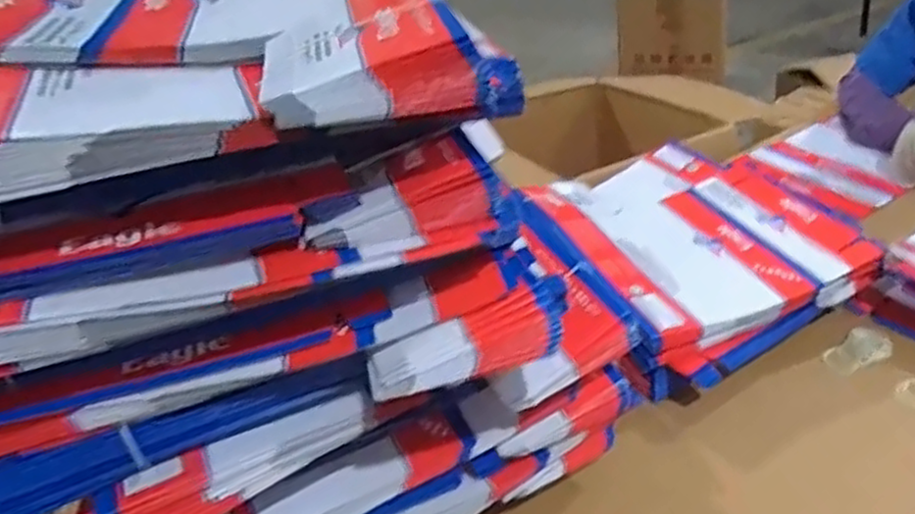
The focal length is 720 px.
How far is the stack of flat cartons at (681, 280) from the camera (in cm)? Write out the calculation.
Endpoints: (546, 184), (715, 385)
Physical size ≈ 30.9 cm
Size in the image = sqrt((715 - 546)^2 + (385 - 184)^2) = 263 px
Distance from the camera = focal length * physical size / size in the image = 720 * 30.9 / 263 = 84.6 cm
